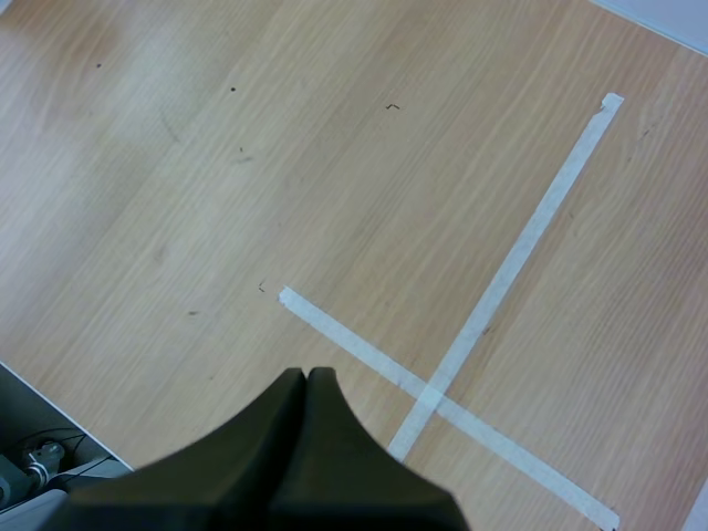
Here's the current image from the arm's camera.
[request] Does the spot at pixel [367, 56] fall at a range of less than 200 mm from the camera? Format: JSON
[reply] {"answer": false}
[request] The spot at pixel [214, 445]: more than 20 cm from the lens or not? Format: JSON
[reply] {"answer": false}
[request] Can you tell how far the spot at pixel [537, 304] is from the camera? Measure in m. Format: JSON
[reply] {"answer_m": 0.276}
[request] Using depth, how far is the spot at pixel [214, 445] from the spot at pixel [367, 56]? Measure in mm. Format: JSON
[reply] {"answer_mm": 309}
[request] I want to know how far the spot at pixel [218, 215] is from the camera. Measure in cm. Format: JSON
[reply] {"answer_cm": 30.0}
